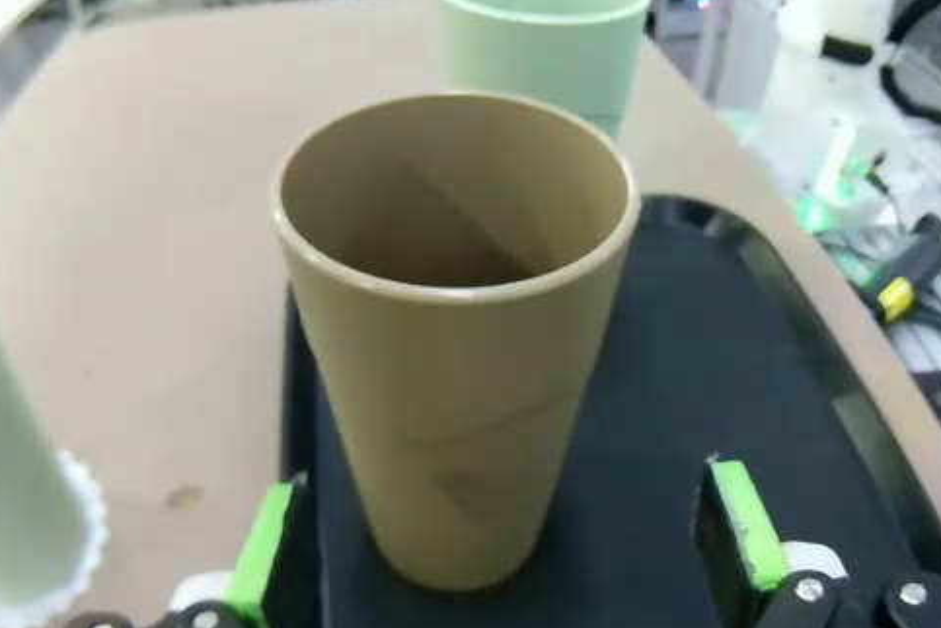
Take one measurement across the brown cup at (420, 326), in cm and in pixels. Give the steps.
Actual size: about 7.5 cm
Edge pixels: (290, 288), (589, 377)
Apparent size = sqrt((589 - 290)^2 + (377 - 288)^2) = 312 px
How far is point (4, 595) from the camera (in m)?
0.218
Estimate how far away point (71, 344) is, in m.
0.336
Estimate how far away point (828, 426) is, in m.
0.293
